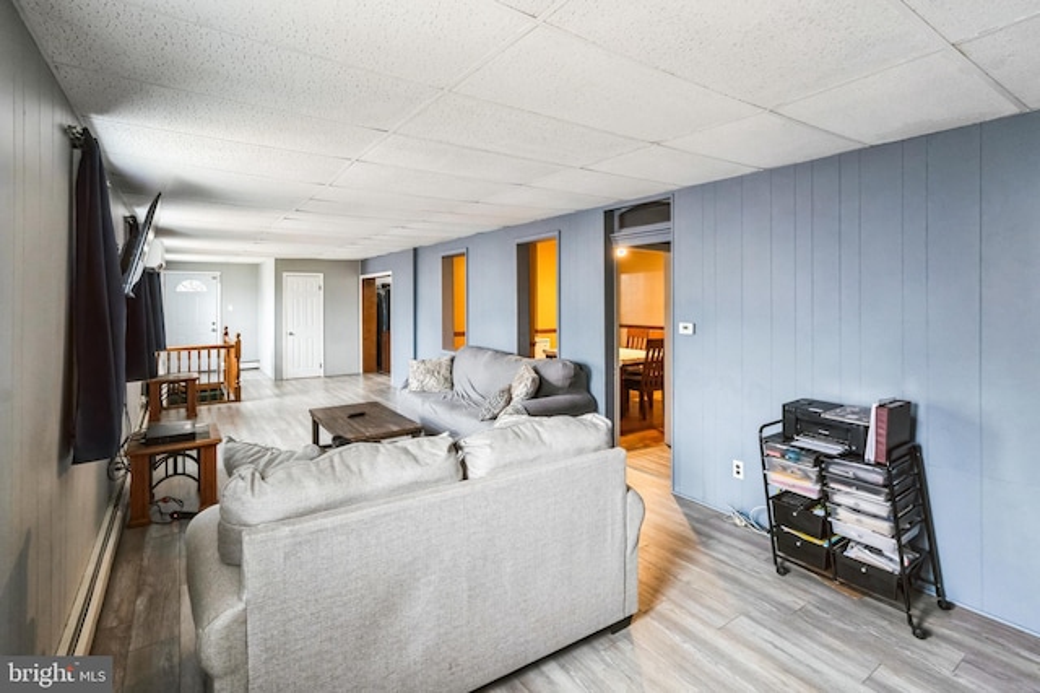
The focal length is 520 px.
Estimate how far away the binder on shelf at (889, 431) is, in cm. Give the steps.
Opposite edges: (885, 399), (884, 464)
Real size ~ 31.2 cm
Apparent size = sqrt((885 - 884)**2 + (464 - 399)**2) = 65 px
Distance from the camera = focal length * real size / apparent size = 520 * 31.2 / 65 = 249.6 cm
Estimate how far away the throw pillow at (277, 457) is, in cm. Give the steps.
Opposite edges: (223, 444), (322, 453)
Real size ~ 36.3 cm
Apparent size = sqrt((322 - 223)**2 + (453 - 444)**2) = 99 px
Distance from the camera = focal length * real size / apparent size = 520 * 36.3 / 99 = 190.7 cm
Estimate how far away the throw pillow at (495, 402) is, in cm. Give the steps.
Opposite edges: (510, 387), (480, 420)
Real size ~ 40.0 cm
Apparent size = sqrt((510 - 480)**2 + (420 - 387)**2) = 45 px
Distance from the camera = focal length * real size / apparent size = 520 * 40.0 / 45 = 462.2 cm
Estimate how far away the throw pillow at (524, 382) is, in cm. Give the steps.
Opposite edges: (525, 362), (525, 400)
Real size ~ 34.7 cm
Apparent size = 400 - 362 = 38 px
Distance from the camera = focal length * real size / apparent size = 520 * 34.7 / 38 = 474.8 cm
